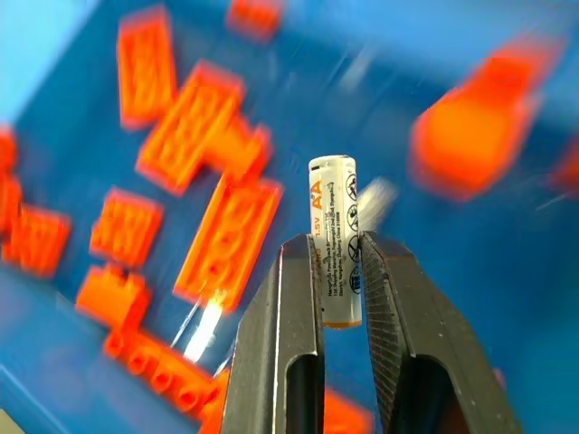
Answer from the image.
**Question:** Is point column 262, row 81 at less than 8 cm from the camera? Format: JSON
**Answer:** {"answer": false}

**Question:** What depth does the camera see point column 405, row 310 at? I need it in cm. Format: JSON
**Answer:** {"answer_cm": 6.5}

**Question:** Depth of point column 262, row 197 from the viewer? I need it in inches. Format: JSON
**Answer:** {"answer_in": 6.8}

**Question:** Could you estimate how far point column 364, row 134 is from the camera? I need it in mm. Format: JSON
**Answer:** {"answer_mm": 173}

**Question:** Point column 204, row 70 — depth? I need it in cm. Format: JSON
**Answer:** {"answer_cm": 19.9}

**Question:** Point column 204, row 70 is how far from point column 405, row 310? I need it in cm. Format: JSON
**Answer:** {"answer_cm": 18.0}

